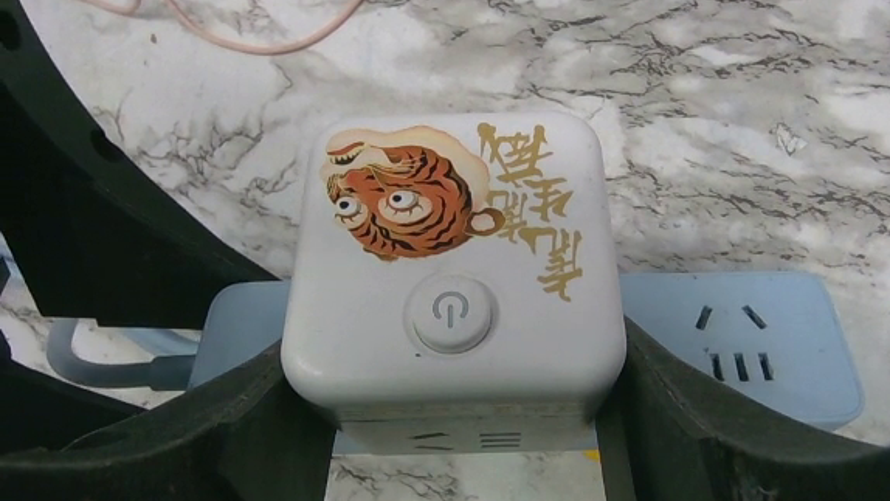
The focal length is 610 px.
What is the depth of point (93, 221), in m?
0.149
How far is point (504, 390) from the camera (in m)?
0.095
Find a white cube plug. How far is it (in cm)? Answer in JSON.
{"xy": [451, 273], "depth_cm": 10.0}
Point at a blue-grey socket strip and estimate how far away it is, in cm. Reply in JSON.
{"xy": [745, 343], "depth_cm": 14.9}
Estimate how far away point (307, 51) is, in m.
0.273
